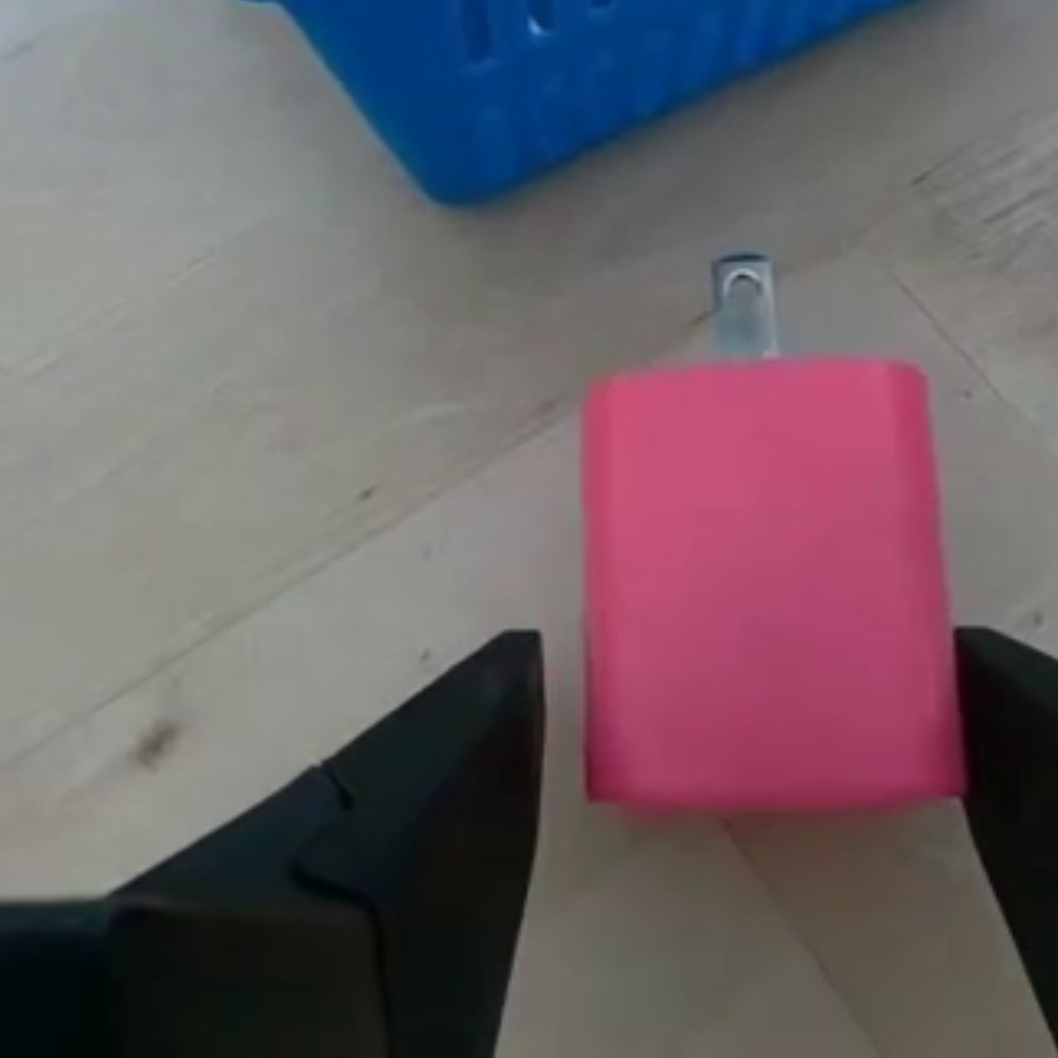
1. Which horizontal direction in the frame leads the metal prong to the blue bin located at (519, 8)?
left
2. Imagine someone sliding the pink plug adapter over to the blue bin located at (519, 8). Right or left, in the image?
left
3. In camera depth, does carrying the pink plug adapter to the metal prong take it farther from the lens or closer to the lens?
farther
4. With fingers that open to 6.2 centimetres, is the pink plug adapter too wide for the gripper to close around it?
no
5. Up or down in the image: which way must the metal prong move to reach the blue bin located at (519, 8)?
up
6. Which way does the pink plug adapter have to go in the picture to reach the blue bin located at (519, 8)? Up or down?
up
